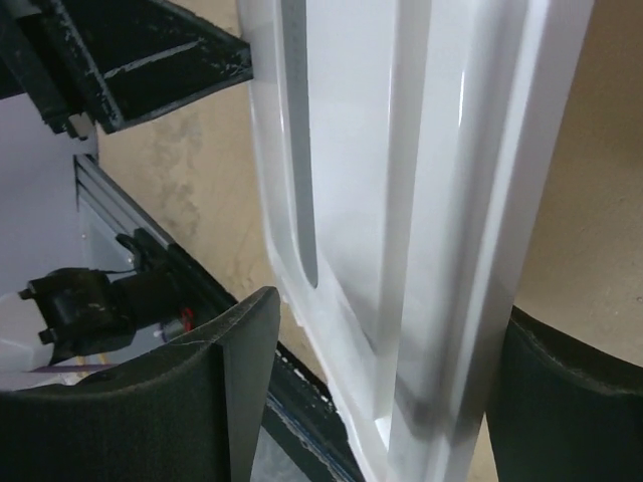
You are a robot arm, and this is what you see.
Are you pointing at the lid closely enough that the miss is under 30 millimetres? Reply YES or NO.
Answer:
NO
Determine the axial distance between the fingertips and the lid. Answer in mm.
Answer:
~29 millimetres
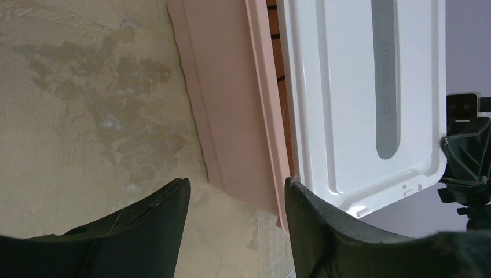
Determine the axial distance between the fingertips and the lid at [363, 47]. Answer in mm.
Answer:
~134 millimetres
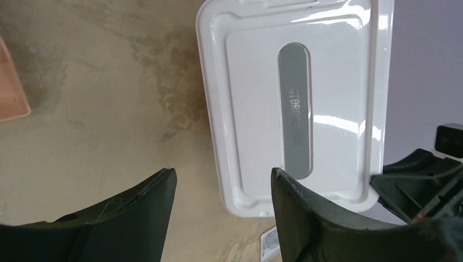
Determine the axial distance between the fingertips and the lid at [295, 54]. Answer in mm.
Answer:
~162 millimetres
